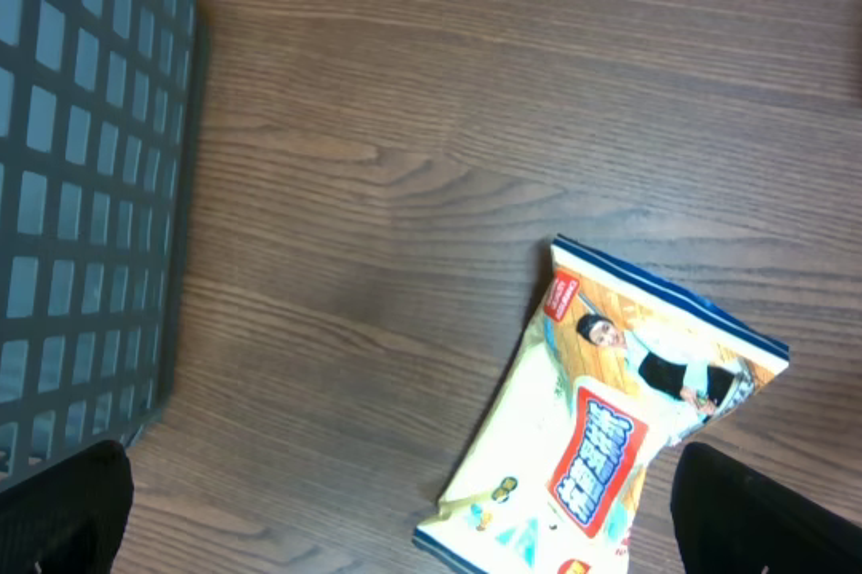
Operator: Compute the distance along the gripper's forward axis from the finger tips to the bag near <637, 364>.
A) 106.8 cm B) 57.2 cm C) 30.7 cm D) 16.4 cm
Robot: D
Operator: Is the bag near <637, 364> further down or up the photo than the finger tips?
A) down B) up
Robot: B
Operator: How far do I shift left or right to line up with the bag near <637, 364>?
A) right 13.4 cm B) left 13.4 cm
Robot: A
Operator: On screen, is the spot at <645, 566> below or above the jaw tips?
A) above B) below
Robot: B
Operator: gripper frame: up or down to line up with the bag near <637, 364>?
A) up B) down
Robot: B
